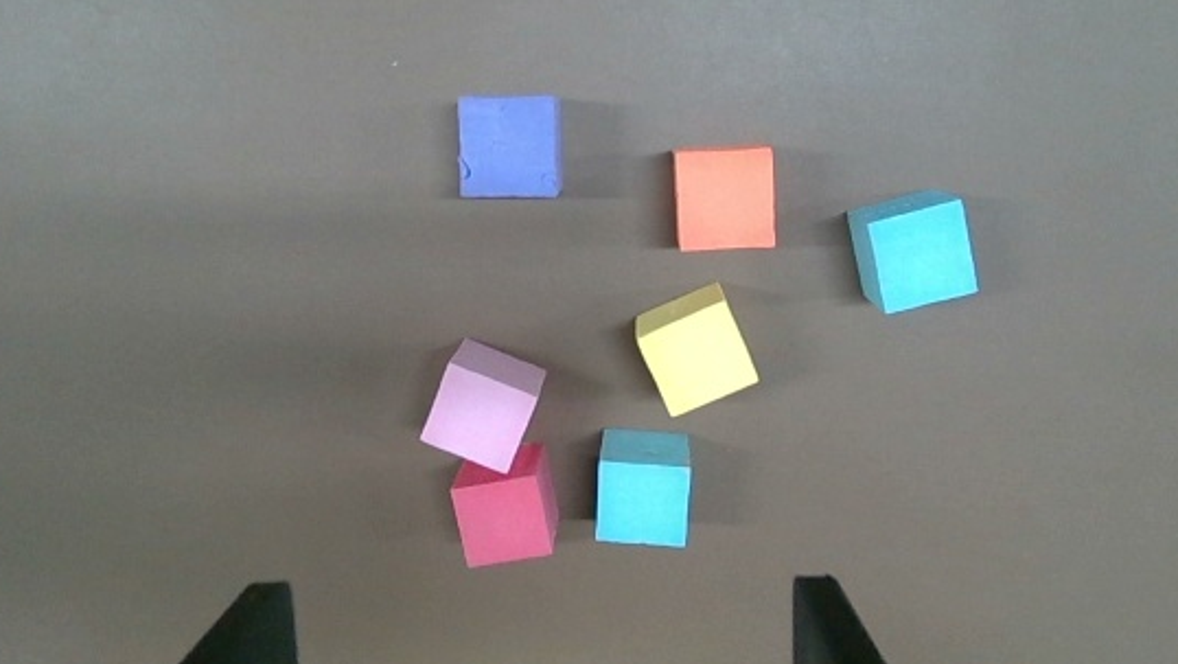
Operator: Judging by the image, how wide do you think the orange block at (725, 200) is? Tell me briefly.
Robot: Maybe 5.8 cm.
Operator: Tell me the distance from the viewpoint to the orange block at (725, 200). Tell me briefly.
Robot: It's 51.8 cm away.
Operator: How far from the camera would you say the pink block at (506, 511) is? Tell me briefly.
Robot: Depth: 57.2 cm.
